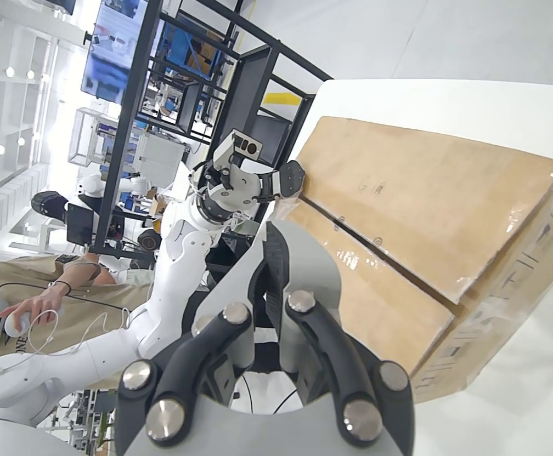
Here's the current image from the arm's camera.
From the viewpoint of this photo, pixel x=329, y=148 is 36.9cm away.
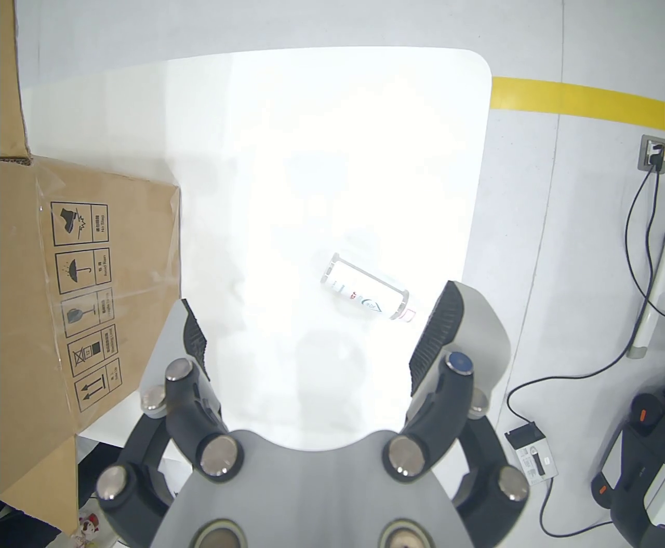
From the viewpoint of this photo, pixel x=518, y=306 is 84.3cm away.
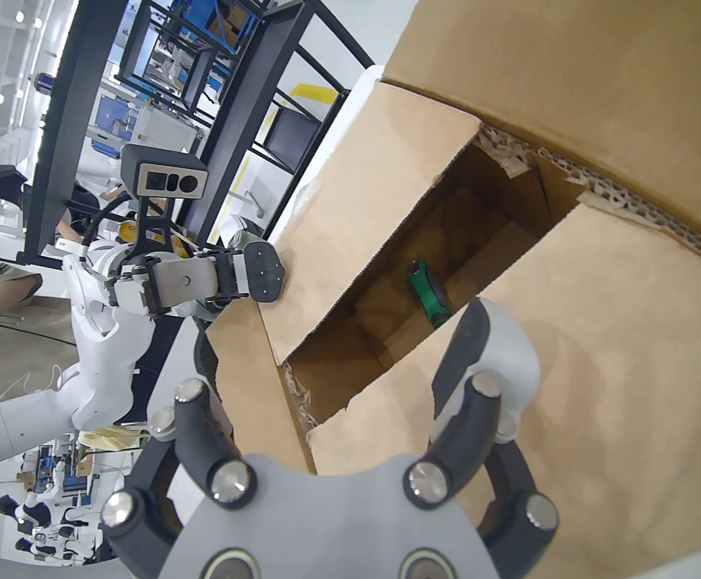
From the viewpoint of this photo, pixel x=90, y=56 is 45.2cm away.
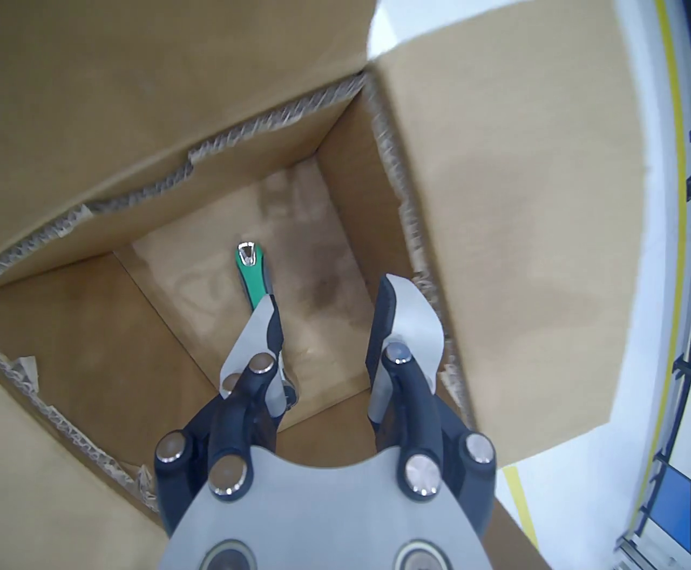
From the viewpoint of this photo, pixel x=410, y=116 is 11.6cm away.
